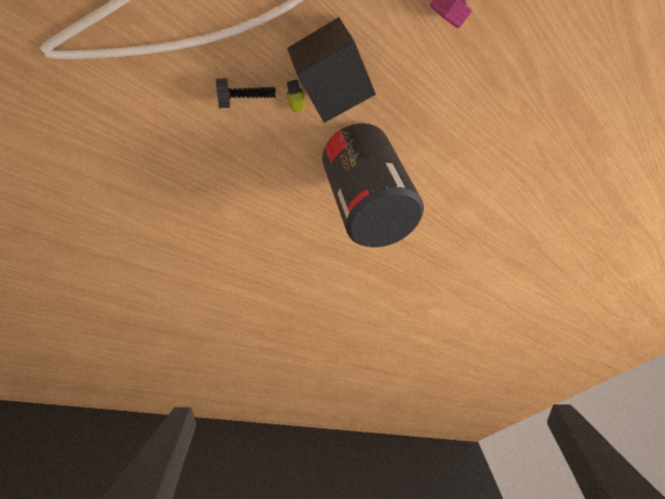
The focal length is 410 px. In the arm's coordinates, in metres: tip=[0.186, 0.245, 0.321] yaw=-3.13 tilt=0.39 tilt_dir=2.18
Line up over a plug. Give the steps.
Plug: pixel (295, 96)
Spot straight below the gripper: (253, 5)
Gap right in the image ≈ 0.025 m
Gap up in the image ≈ -0.073 m
Image right, in the arm's axes = (cos(yaw), sin(yaw)) = (cos(-3.13), sin(-3.13)) = (-1.000, -0.012)
Image up, in the arm's axes = (-sin(yaw), cos(yaw)) = (0.012, -1.000)
Move = gap right × image right + gap up × image up = 0.025 × (-1.000, -0.012) + (-0.073) × (0.012, -1.000) = (-0.026, 0.073) m
New position = tip + move = (0.186, 0.245) + (-0.026, 0.073) = (0.160, 0.318) m
Distance to move = √((-0.026)² + 0.073²) = 0.077 m
Lined up before the move (within 0.02 m)? 0.077 ≥ 0.02, so no
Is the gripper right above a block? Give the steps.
Block: pixel (331, 70)
Spot straight below the gripper: (253, 5)
Gap right in the image ≈ 0.051 m
Gap up in the image ≈ -0.034 m
Image right, in the arm's axes = (cos(yaw), sin(yaw)) = (cos(-3.13), sin(-3.13)) = (-1.000, -0.012)
Image up, in the arm's axes = (-sin(yaw), cos(yaw)) = (0.012, -1.000)
Move = gap right × image right + gap up × image up = 0.051 × (-1.000, -0.012) + (-0.034) × (0.012, -1.000) = (-0.051, 0.033) m
New position = tip + move = (0.186, 0.245) + (-0.051, 0.033) = (0.135, 0.278) m
Distance to move = √((-0.051)² + 0.033²) = 0.061 m
Lined up (within 0.02 m)? 0.061 ≥ 0.02, so no
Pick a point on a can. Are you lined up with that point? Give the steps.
Can: pixel (371, 186)
Spot straight below the gripper: (253, 5)
Gap right in the image ≈ 0.074 m
Gap up in the image ≈ -0.116 m
Image right, in the arm's axes = (cos(yaw), sin(yaw)) = (cos(-3.13), sin(-3.13)) = (-1.000, -0.012)
Image up, in the arm's axes = (-sin(yaw), cos(yaw)) = (0.012, -1.000)
Move = gap right × image right + gap up × image up = 0.074 × (-1.000, -0.012) + (-0.116) × (0.012, -1.000) = (-0.075, 0.115) m
New position = tip + move = (0.186, 0.245) + (-0.075, 0.115) = (0.111, 0.360) m
Distance to move = √((-0.075)² + 0.115²) = 0.137 m
Lined up (within 0.02 m)? 0.137 ≥ 0.02, so no
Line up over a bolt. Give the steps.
Bolt: pixel (240, 92)
Spot straight below the gripper: (253, 5)
Gap right in the image ≈ -0.022 m
Gap up in the image ≈ -0.061 m
Image right, in the arm's axes = (cos(yaw), sin(yaw)) = (cos(-3.13), sin(-3.13)) = (-1.000, -0.012)
Image up, in the arm's axes = (-sin(yaw), cos(yaw)) = (0.012, -1.000)
Move = gap right × image right + gap up × image up = -0.022 × (-1.000, -0.012) + (-0.061) × (0.012, -1.000) = (0.021, 0.061) m
New position = tip + move = (0.186, 0.245) + (0.021, 0.061) = (0.207, 0.306) m
Distance to move = √(0.021² + 0.061²) = 0.065 m
Lined up before the move (within 0.02 m)? 0.065 ≥ 0.02, so no
